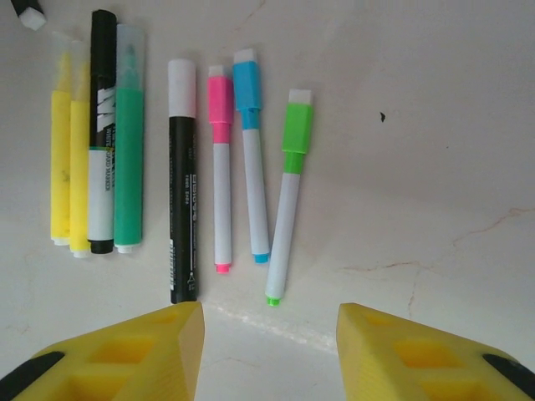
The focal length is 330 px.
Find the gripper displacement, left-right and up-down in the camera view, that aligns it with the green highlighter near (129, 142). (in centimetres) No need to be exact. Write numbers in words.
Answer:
left by eight centimetres; up by two centimetres
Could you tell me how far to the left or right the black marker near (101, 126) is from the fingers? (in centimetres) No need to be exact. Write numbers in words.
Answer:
left by ten centimetres
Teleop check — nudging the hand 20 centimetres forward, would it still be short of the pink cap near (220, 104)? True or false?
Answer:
false
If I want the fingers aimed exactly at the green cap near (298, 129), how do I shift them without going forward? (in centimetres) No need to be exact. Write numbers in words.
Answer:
right by one centimetre; up by three centimetres
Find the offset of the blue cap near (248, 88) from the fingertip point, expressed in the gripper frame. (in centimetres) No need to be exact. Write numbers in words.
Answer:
left by one centimetre; up by five centimetres; forward by eleven centimetres
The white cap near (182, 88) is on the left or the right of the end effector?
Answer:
left
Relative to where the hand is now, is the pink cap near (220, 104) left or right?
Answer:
left
